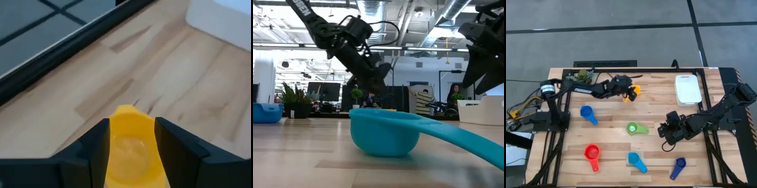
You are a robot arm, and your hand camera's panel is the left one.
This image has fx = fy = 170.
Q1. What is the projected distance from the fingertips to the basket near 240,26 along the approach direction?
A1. About 20.7cm.

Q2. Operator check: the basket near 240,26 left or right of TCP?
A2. Looks like right.

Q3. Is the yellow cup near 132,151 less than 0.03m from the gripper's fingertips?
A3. No.

